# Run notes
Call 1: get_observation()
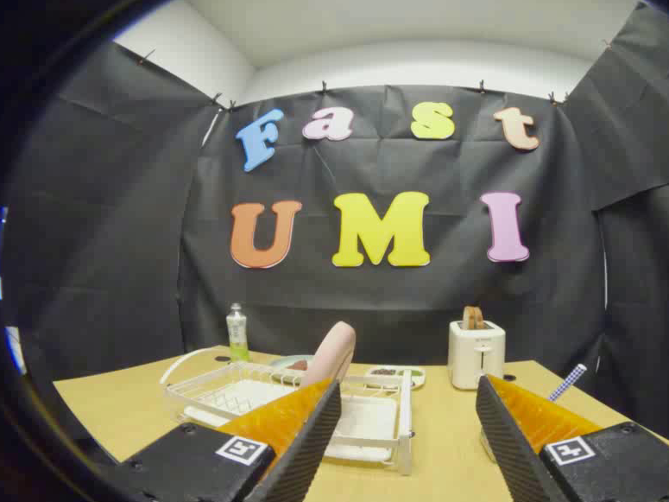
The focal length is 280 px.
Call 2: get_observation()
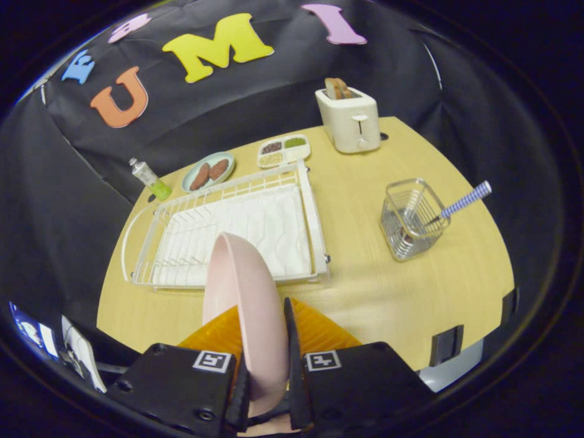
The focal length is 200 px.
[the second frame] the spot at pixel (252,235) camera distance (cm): 37.7
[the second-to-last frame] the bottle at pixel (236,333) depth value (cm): 72.7
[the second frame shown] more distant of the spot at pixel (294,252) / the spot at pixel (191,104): spot at pixel (191,104)
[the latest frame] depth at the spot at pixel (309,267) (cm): 29.6
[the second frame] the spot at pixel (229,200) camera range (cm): 45.6
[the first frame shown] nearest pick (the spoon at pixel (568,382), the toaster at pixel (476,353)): spoon
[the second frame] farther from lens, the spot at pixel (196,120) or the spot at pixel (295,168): spot at pixel (196,120)
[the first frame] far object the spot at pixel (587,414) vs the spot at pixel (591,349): spot at pixel (591,349)
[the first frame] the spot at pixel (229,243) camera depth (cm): 109.8
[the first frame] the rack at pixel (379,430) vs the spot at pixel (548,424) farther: rack at pixel (379,430)
